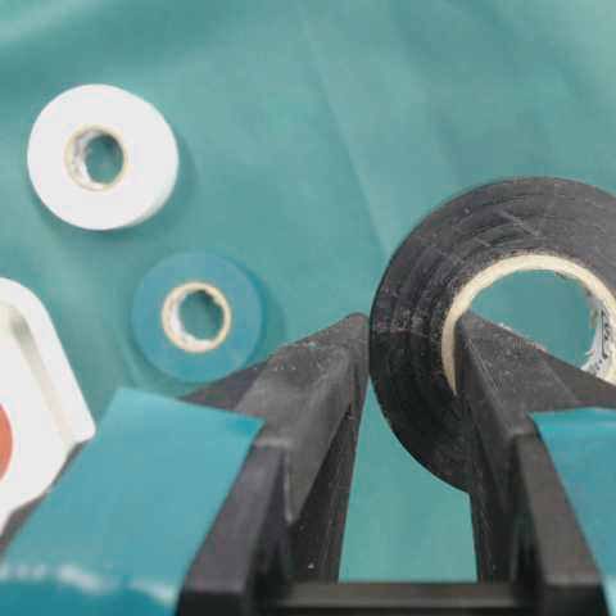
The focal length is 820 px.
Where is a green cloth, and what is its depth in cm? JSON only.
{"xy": [329, 118], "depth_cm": 45.5}
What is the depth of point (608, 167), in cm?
44.7
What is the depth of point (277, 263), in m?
0.46
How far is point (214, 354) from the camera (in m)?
0.45
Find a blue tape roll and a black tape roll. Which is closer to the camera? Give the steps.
Blue tape roll: pixel (200, 270), depth: about 44.9 cm
Black tape roll: pixel (529, 223), depth: about 15.3 cm
Comparison: 15.3 < 44.9
Closer to the camera: black tape roll
